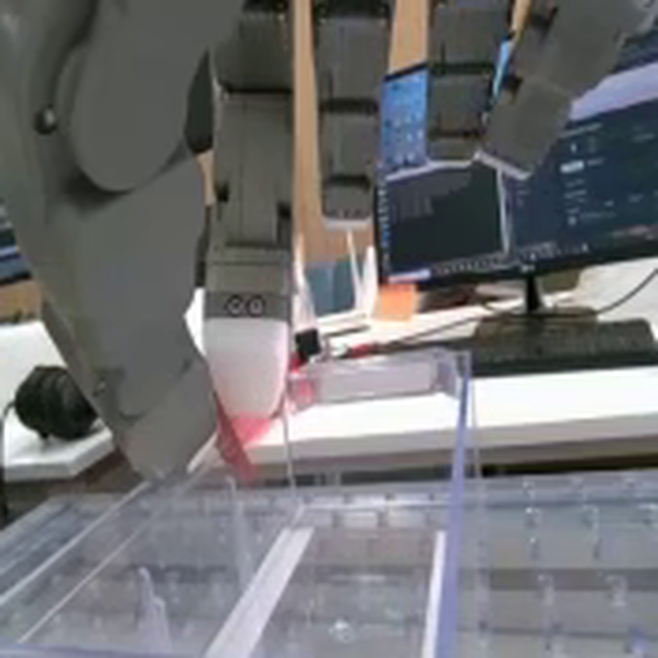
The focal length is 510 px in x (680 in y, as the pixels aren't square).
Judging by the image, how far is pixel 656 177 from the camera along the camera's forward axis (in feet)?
2.604

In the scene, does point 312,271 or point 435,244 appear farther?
point 312,271

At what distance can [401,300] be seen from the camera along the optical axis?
0.940 meters

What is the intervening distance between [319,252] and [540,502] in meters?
2.607

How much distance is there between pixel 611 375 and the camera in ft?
2.061

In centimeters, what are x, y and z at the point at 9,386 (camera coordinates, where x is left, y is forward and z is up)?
(70.8, 111.7, -9.6)

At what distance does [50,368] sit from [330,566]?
728 mm

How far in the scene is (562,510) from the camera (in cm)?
24.8

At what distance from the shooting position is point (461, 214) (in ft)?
3.022

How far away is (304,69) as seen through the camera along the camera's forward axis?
2767 mm

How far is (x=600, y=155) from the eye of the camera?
2.713 ft

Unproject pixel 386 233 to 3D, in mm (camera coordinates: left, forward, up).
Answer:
(-110, 980, 138)

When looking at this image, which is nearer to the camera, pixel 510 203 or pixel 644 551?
pixel 644 551

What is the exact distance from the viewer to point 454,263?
926 millimetres

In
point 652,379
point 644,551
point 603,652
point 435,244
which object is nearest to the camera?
point 603,652

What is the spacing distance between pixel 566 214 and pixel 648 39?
0.233m

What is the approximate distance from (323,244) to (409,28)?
0.949m

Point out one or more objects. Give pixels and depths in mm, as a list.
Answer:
- monitor (607, 177): 822 mm
